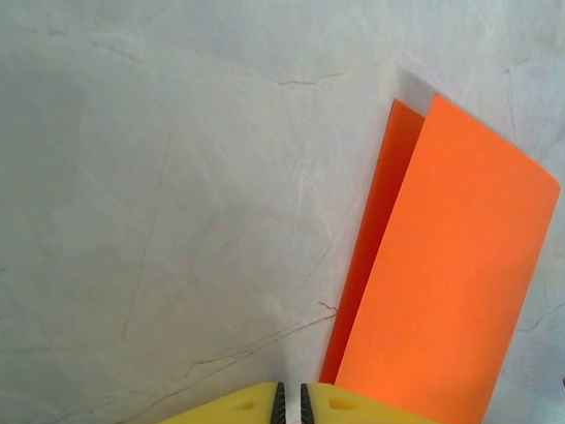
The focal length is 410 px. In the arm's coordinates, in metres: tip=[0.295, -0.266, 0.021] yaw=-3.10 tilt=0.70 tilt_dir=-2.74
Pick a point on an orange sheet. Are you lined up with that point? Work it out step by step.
Orange sheet: pixel (449, 279)
Spot straight below the gripper: (283, 396)
Error right in the image: about 0.051 m
Error up in the image: about 0.021 m
Image right, in the arm's axes = (cos(yaw), sin(yaw)) = (cos(-3.10), sin(-3.10)) = (-0.999, -0.042)
Image up, in the arm's axes = (-sin(yaw), cos(yaw)) = (0.042, -0.999)
Move = error right * image right + error up * image up = 0.051 * (-0.999, -0.042) + 0.021 * (0.042, -0.999) = (-0.050, -0.023) m
Goal = tip + move = (0.295, -0.266) + (-0.050, -0.023) = (0.245, -0.289) m
Length of the move = sqrt((-0.050)^2 + (-0.023)^2) = 0.055 m
Lined up (within 0.02 m)? 0.055 >= 0.02, so no
